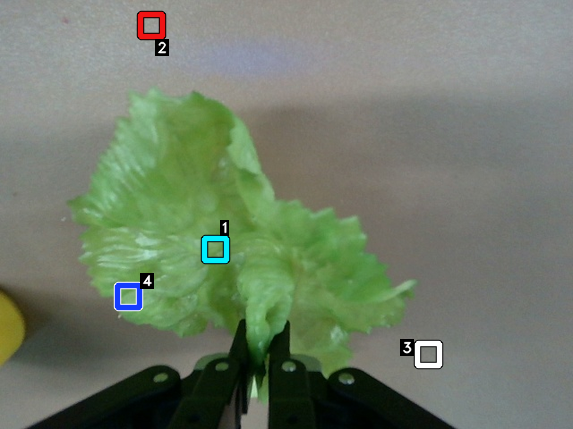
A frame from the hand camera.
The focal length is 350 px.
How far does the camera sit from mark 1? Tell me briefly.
13.8 centimetres or so.
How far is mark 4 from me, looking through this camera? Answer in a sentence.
It's about 14.2 centimetres away.
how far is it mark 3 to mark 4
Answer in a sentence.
That's roughly 15.6 centimetres.
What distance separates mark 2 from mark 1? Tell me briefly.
About 8.9 centimetres.
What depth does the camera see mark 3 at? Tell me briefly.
Depth: 18.9 centimetres.
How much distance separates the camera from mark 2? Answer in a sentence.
It's roughly 13.0 centimetres from the lens.
